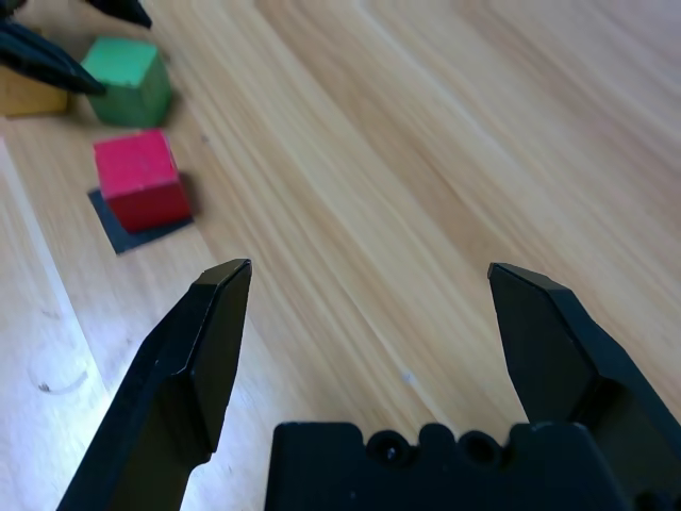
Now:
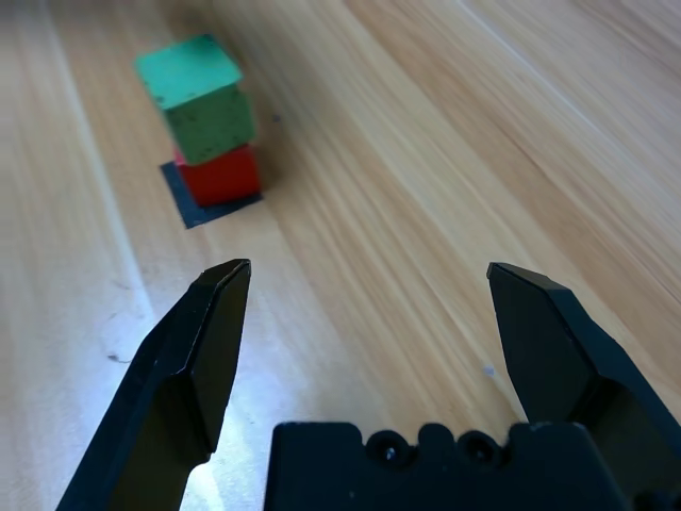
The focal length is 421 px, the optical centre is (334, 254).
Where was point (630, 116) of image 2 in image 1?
[527, 141]
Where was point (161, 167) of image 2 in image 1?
[87, 193]
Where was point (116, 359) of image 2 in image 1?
[48, 389]
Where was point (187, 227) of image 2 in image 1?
[117, 253]
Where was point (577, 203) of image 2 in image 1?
[482, 221]
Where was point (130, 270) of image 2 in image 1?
[59, 299]
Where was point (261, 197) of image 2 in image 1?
[191, 221]
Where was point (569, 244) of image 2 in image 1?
[476, 258]
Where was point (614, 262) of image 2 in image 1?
hidden
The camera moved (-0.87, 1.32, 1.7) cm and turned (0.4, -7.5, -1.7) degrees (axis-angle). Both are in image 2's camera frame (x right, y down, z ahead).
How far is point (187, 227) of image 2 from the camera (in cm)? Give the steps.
Same point in image 1: (117, 253)
Lens distortion: small
Corrected for the turn = (117, 253) rotated by (-0.4, 7.5, 1.7) degrees = (183, 251)
Shift in y = 251 - 227 = 24 px
Pixels from centre = 251 - 254 = -3 px
Depth = (focal length · move down - pixels from centre · move ahead) / shift = (421 · 1.32 - (-3) · 1.7) / 24 = (555.72 - (-5.1)) / 24 = 560.82 / 24 = 23.4 cm
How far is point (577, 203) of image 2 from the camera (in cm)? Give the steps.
Same point in image 1: (482, 221)
Lens distortion: small
Corrected for the turn = (482, 221) rotated by (-0.4, 7.5, 1.7) degrees = (548, 228)
Shift in x = 548 - 577 = -29 px
Pixels from centre = 548 - 334 = 214 px
Depth = (focal length · move right - pixels from centre · move ahead) / shift = (421 · (-0.87) - 214 · 1.7) / (-29) = (-366.27 - 363.8) / (-29) = -730.07 / (-29) = 25.2 cm
